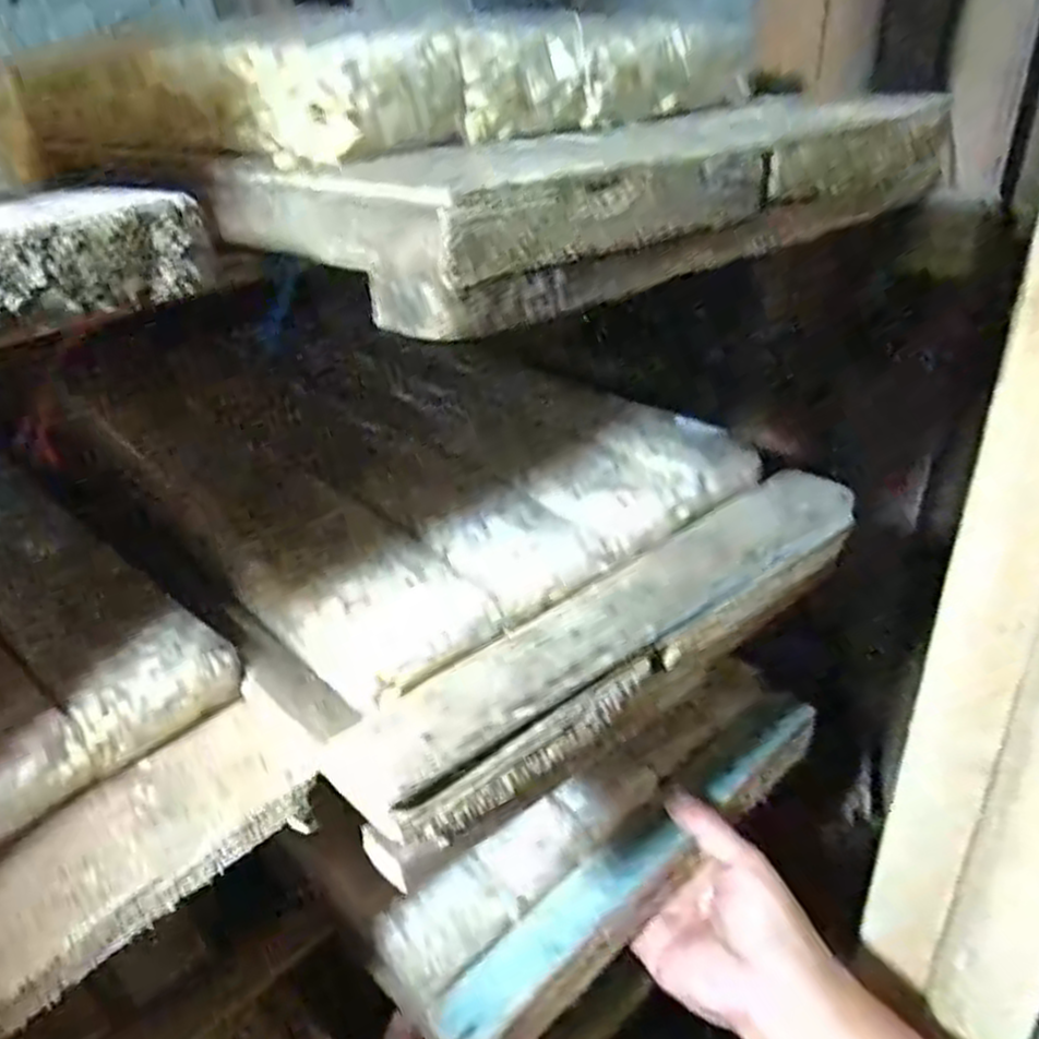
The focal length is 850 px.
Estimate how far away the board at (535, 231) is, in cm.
31.2
